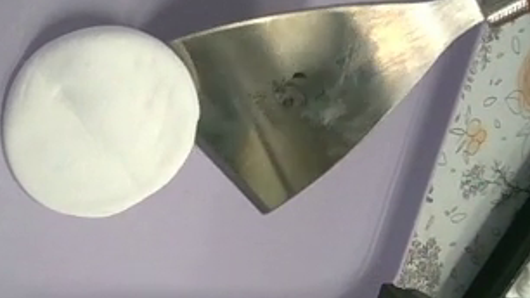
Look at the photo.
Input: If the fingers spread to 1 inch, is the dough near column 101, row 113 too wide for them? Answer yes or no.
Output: Yes.
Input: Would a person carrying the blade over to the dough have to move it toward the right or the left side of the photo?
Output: Left.
